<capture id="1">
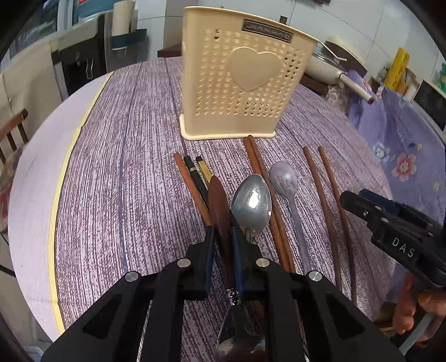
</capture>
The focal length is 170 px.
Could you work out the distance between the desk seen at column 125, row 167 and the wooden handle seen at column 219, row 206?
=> 4.5 inches
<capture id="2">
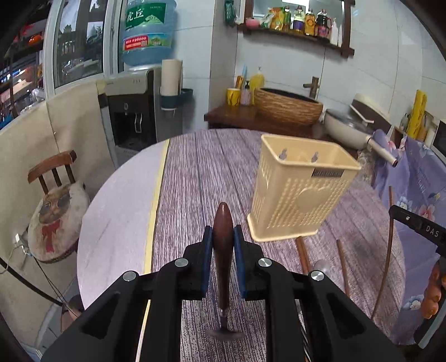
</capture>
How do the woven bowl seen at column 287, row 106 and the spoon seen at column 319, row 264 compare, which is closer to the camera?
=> the spoon
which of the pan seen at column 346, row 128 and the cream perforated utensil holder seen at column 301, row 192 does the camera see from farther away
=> the pan
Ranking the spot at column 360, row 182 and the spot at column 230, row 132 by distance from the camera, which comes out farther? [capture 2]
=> the spot at column 230, row 132
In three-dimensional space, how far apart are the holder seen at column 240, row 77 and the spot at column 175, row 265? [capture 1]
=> 6.6 inches
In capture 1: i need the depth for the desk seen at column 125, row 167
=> 6.4 inches
